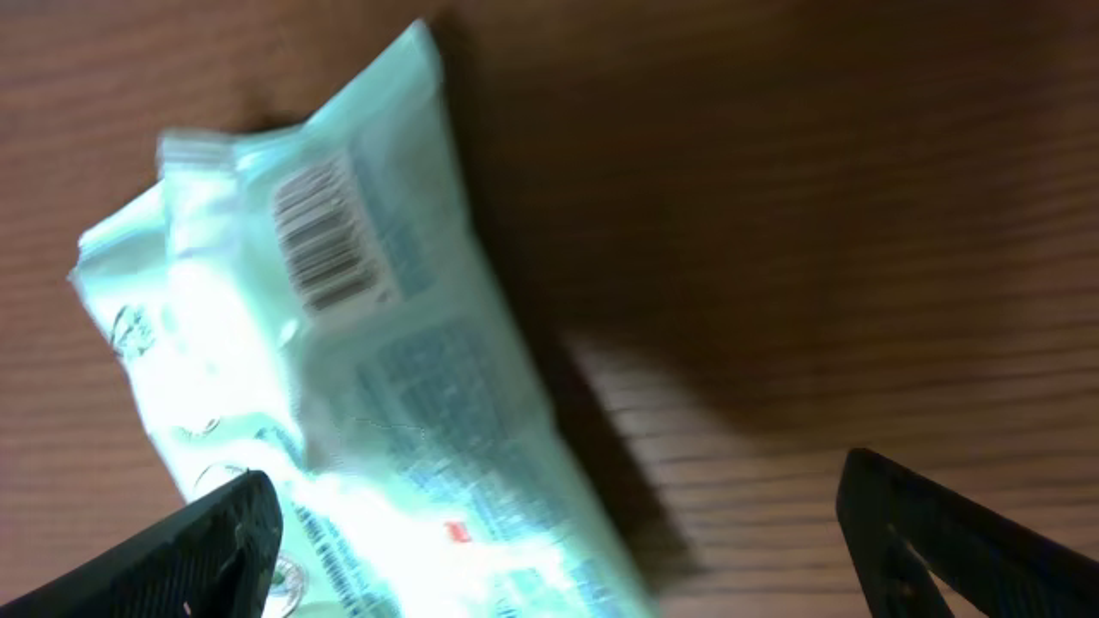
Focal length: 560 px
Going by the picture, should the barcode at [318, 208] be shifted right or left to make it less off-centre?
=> Right
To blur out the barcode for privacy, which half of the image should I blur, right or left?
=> Left
